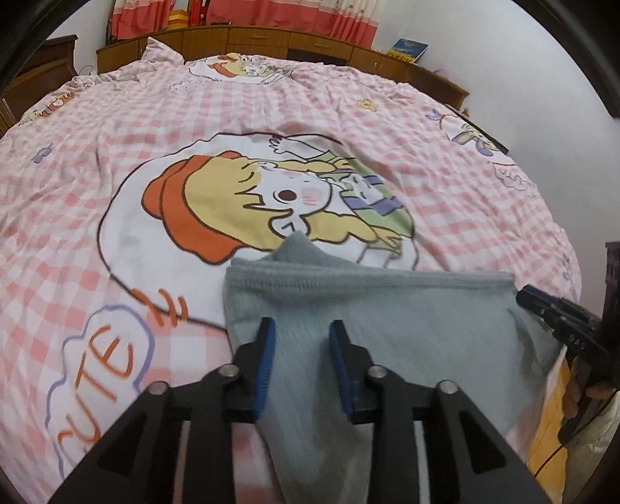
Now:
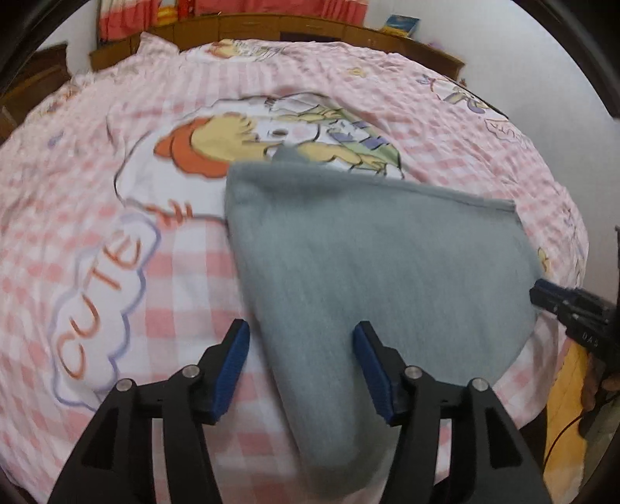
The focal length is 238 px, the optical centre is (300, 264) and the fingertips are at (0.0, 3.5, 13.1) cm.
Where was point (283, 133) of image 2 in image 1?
[291, 197]
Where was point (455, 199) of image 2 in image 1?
[463, 286]
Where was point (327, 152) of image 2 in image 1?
[339, 227]
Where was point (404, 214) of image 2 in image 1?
[417, 316]
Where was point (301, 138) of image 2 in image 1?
[311, 207]
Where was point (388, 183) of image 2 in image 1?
[403, 282]
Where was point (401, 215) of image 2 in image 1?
[414, 318]
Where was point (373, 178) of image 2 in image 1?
[388, 277]
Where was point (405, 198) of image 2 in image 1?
[418, 296]
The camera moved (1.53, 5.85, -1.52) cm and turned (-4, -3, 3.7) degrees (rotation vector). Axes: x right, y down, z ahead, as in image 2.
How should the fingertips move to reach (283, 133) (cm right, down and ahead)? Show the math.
In image 1: (291, 197)
Lens distortion: too large to triangulate
Estimated depth ≈ 21.4 cm
Right of the camera ≈ -1.6 cm
Down from the camera ≈ -13.3 cm
Offset = (right, down, depth) - fingertips = (-1.6, -13.3, 21.4) - (0.0, 3.5, 13.1) = (-1.6, -16.8, 8.3) cm
Is that point where the fingertips would close? no
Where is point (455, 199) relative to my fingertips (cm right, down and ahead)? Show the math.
In image 1: (463, 286)
Lens distortion: too large to triangulate
Estimated depth ≈ 18.0 cm
Right of the camera ≈ 14.4 cm
Down from the camera ≈ -6.1 cm
Offset = (right, down, depth) - fingertips = (14.4, -6.1, 18.0) - (0.0, 3.5, 13.1) = (14.4, -9.6, 4.9) cm
Is that point where the fingertips would close? no
